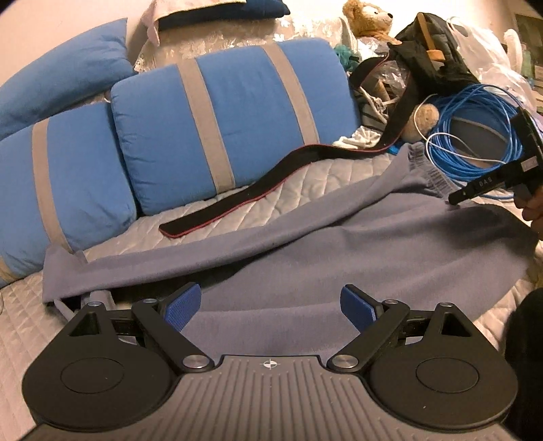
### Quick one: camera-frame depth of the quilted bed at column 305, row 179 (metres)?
0.470 metres or so.

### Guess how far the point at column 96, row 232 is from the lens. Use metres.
It's roughly 0.433 metres from the lens.

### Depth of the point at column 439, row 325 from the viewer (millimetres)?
It's about 70 millimetres away.

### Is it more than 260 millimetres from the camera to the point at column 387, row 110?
yes

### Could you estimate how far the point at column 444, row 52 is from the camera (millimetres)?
About 640 millimetres from the camera.

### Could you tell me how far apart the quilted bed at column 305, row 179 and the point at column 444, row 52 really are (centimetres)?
About 91.1 centimetres apart.

